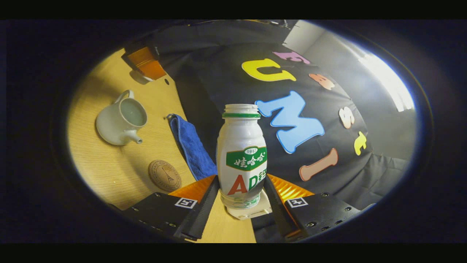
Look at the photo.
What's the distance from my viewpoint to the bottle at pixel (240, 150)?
Approx. 103 mm
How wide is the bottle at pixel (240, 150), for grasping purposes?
Approx. 55 mm
